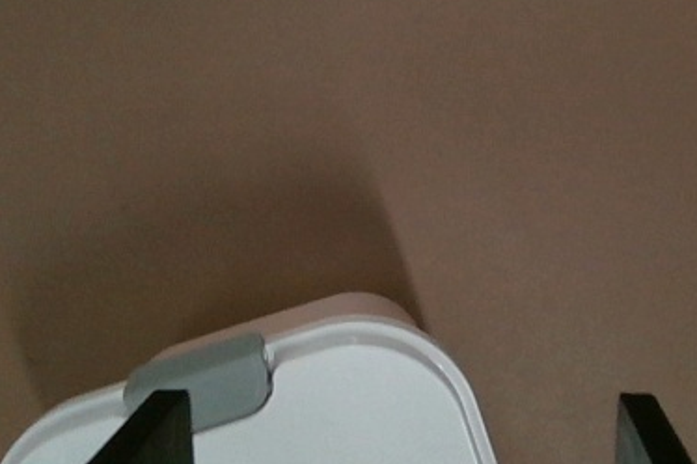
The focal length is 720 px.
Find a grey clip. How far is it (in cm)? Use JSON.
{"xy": [226, 373], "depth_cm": 32.5}
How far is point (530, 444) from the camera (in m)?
0.513
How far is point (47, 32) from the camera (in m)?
0.452
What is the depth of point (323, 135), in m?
0.476
